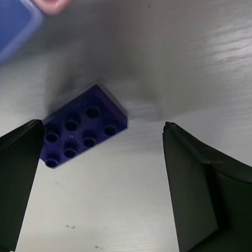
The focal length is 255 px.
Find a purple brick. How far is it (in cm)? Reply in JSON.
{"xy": [85, 128], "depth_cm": 15.3}
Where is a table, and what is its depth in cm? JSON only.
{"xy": [226, 39], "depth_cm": 12.9}
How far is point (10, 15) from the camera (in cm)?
12.5
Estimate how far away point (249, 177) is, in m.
0.070
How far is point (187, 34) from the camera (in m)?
0.129
